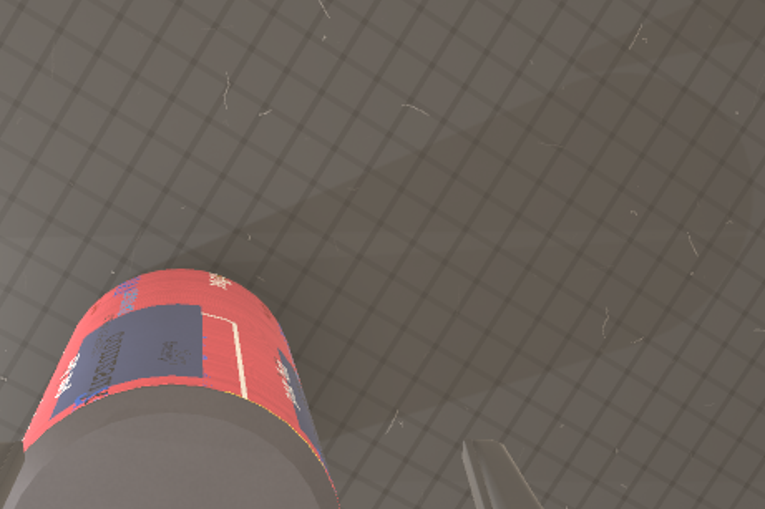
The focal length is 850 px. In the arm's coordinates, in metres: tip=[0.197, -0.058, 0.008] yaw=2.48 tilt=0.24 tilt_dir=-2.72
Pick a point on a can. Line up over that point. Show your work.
Can: pixel (170, 484)
Spot straight below the gripper: (239, 412)
Offset right in the image ≈ -0.014 m
Offset up in the image ≈ -0.013 m
Image right, in the arm's axes = (cos(yaw), sin(yaw)) = (cos(2.48), sin(2.48)) = (-0.789, 0.614)
Image up, in the arm's axes = (-sin(yaw), cos(yaw)) = (-0.614, -0.789)
Move = offset right × image right + offset up × image up = -0.014 × (-0.789, 0.614) + (-0.013) × (-0.614, -0.789) = (0.019, 0.002) m
New position = tip + move = (0.197, -0.058) + (0.019, 0.002) = (0.216, -0.056) m
Distance to move = √(0.019² + 0.002²) = 0.019 m
Already lined up (within 0.02 m)? 0.019 < 0.02, so yes
